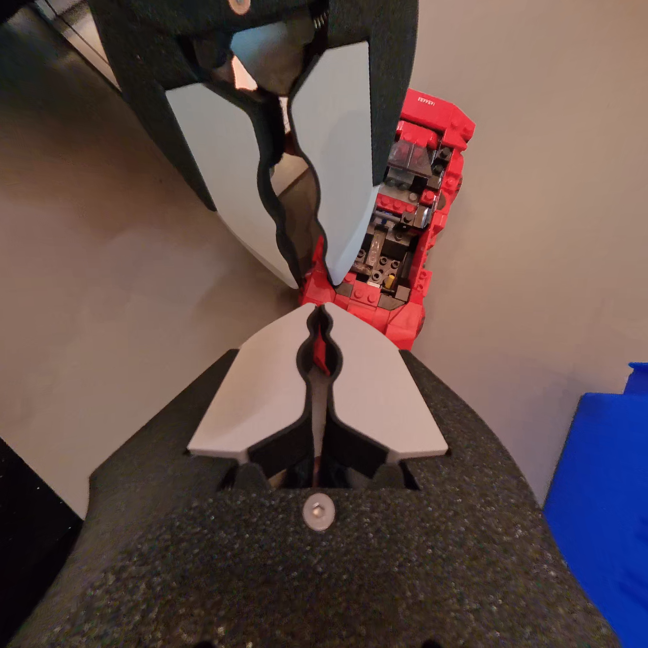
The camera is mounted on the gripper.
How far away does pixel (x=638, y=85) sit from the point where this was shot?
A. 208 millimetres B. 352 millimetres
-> A
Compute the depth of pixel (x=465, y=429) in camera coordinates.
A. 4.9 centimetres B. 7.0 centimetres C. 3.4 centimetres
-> B
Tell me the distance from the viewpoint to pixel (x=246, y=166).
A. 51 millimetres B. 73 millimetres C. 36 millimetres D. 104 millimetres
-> D
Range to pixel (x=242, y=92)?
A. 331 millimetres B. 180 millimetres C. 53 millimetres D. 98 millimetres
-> D
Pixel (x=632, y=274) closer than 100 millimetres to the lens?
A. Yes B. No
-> B
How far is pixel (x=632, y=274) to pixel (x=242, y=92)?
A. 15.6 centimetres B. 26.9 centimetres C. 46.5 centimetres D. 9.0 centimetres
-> B
